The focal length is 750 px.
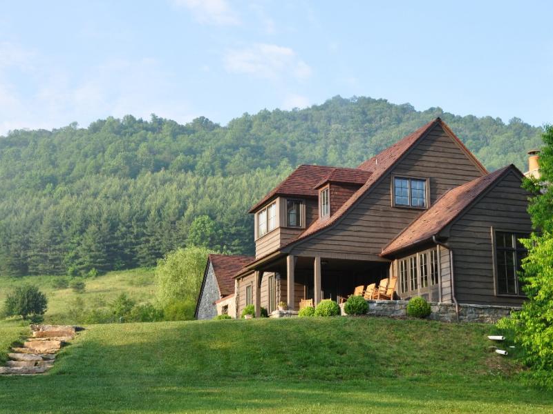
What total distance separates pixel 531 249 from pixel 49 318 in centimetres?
5323

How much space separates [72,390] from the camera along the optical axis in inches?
637

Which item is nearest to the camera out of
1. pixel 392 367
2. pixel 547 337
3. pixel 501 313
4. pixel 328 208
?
pixel 547 337

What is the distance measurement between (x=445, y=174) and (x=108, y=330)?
601 inches

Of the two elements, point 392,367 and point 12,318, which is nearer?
point 392,367

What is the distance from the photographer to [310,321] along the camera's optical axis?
2447cm

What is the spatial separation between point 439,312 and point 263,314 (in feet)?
30.1

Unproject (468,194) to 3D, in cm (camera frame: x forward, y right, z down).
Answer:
(2856, 723, -46)

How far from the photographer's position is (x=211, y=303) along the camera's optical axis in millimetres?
45138

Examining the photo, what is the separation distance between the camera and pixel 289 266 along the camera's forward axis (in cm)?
2824

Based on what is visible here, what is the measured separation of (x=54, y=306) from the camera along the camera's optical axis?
75637mm

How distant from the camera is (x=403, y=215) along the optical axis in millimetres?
30620

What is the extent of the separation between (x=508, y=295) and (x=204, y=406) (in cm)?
1600

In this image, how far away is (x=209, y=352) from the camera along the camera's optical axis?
21351mm

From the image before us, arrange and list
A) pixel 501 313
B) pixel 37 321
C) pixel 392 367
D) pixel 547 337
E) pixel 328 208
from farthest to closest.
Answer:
pixel 37 321 → pixel 328 208 → pixel 501 313 → pixel 392 367 → pixel 547 337

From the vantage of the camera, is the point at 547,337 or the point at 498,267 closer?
the point at 547,337

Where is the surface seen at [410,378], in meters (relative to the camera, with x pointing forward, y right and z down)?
(19.50, 3.45, 4.43)

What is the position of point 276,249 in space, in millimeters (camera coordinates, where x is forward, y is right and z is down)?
(30441, 14, 1716)

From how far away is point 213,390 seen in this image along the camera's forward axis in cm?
1656

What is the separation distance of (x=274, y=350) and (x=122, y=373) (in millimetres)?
4516

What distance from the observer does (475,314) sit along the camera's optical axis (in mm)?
26222

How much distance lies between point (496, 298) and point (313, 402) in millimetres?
13850

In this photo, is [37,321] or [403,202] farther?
[37,321]
